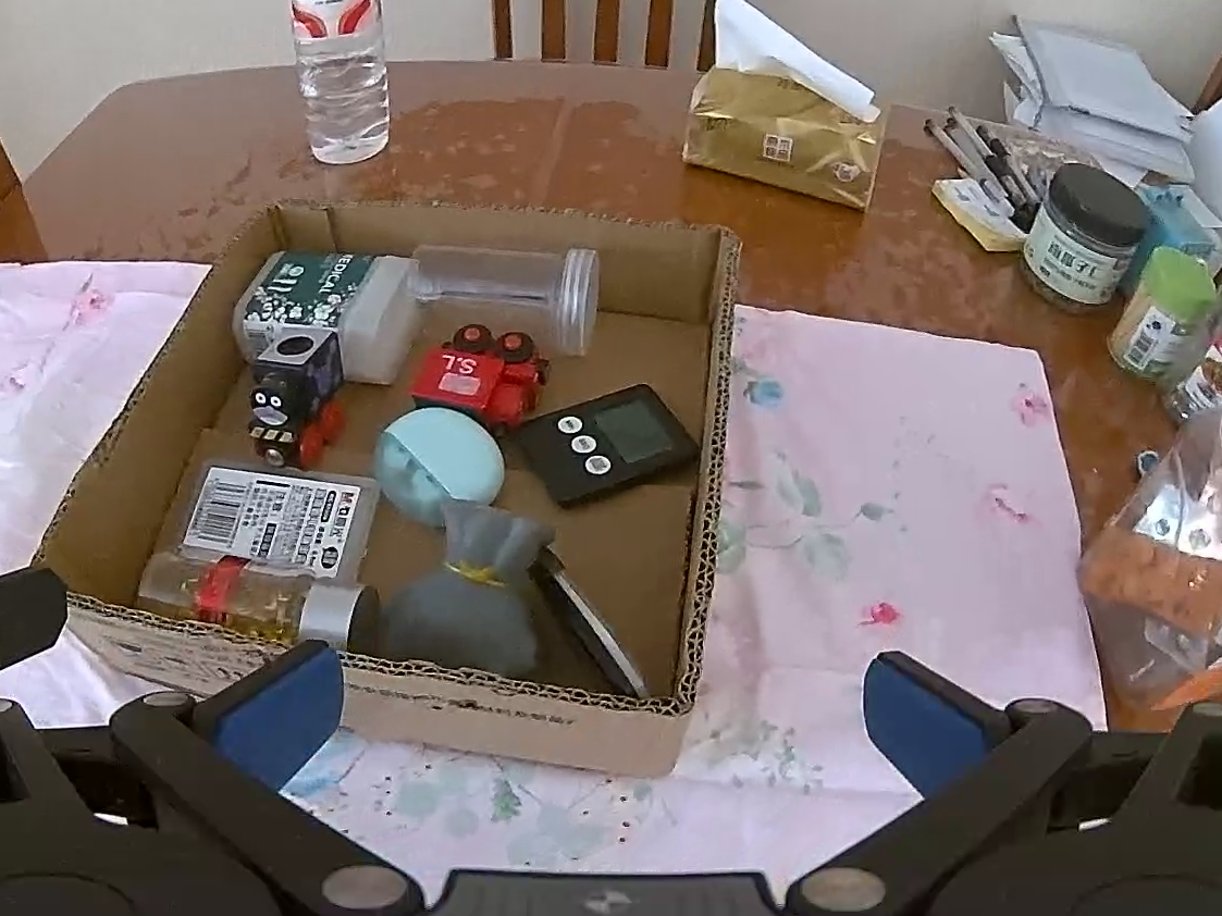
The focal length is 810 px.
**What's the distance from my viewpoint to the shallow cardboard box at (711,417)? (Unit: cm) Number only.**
31.4

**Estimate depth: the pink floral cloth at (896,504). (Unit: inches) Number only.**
14.6

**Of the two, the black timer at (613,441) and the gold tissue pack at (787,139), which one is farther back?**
gold tissue pack

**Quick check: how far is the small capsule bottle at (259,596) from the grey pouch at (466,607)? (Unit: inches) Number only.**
3.0

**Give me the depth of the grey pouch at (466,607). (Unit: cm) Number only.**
27.9

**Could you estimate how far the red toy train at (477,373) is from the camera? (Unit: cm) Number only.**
35.7

